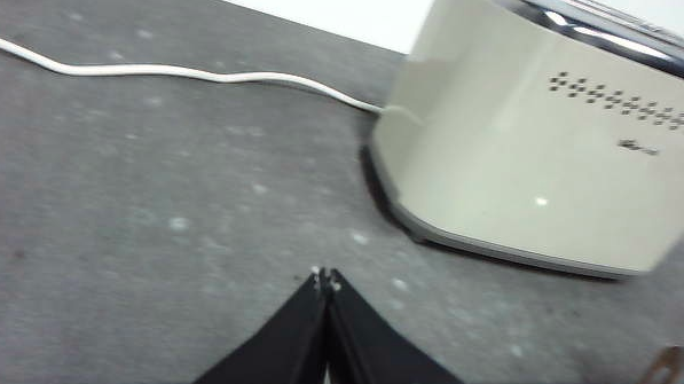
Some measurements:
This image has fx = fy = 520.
[request] Is the gap between the fingertips and the toaster smaller than 490 mm? Reply YES or NO.
[reply] YES
